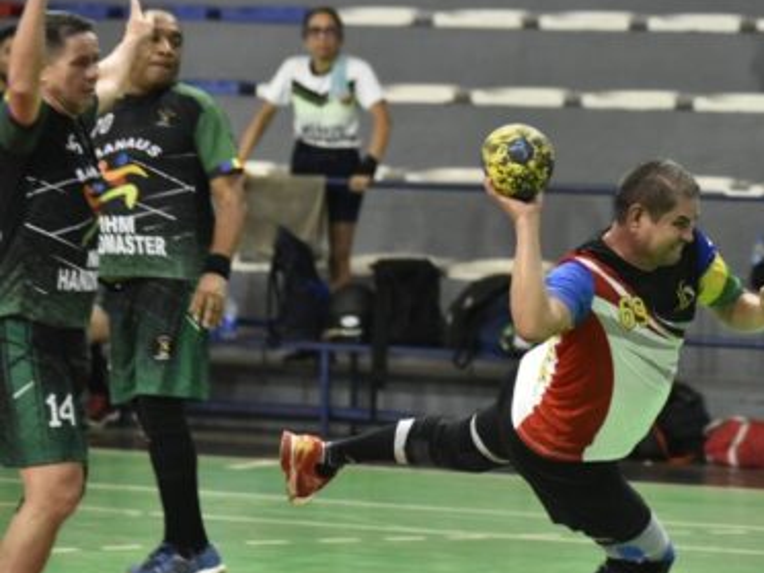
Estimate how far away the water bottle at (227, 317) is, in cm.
1682.8
